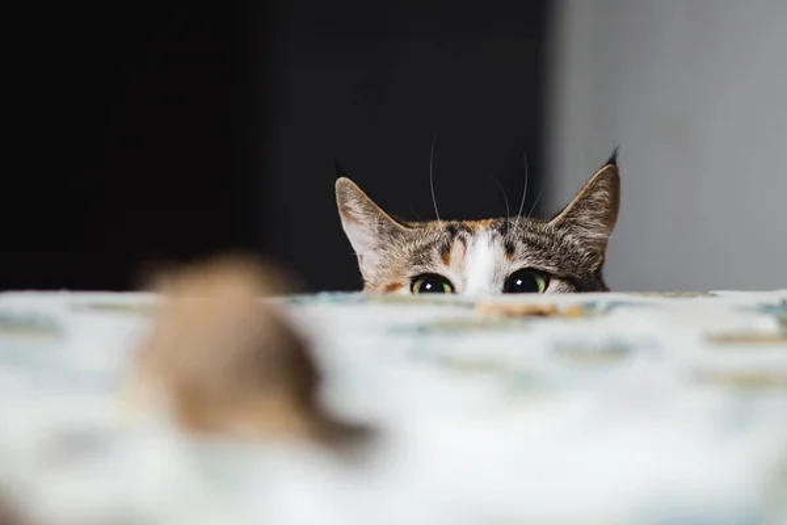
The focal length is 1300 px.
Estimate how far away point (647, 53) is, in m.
0.743
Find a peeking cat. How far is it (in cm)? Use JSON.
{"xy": [485, 246], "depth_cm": 52.3}
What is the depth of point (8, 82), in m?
0.767
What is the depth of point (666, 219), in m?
0.697
